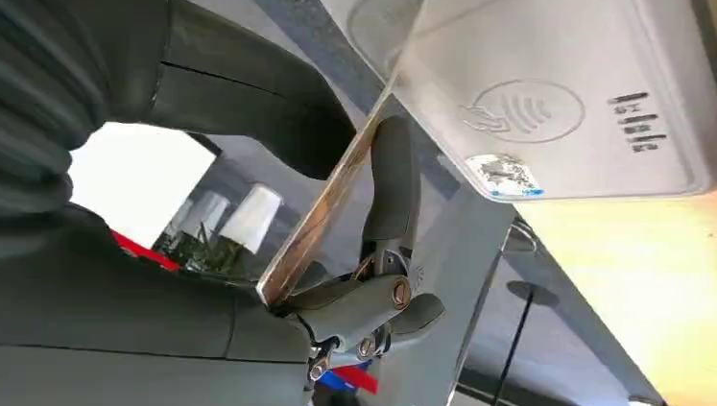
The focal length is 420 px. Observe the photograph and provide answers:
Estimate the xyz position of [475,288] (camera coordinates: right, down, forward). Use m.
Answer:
(0.366, 0.267, 1.302)

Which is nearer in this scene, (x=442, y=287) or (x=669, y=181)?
(x=669, y=181)

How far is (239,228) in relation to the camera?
2640mm

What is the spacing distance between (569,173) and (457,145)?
0.038 m

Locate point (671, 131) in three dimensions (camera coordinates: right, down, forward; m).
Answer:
(0.079, -0.018, 0.104)

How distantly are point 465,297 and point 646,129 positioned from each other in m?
1.227

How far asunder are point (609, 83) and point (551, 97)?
0.015 meters

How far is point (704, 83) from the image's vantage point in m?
0.097

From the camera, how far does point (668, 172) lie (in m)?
0.116

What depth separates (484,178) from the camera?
16.0 centimetres

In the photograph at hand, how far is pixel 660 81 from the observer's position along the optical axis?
9.4 centimetres

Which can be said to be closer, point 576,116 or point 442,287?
point 576,116

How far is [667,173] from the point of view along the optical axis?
11.6cm

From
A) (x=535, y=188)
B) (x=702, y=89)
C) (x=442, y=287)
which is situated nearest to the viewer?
(x=702, y=89)

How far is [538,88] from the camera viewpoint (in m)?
0.111

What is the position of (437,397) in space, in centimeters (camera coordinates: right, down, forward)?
(22.0, 54.5, 116.3)

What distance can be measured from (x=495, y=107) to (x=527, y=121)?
0.010m

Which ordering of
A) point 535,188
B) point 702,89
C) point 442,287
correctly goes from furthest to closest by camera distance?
point 442,287
point 535,188
point 702,89

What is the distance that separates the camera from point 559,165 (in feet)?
0.438

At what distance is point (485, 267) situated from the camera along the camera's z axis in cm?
132.9

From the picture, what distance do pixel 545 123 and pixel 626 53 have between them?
0.031 m

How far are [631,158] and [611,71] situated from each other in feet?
0.108
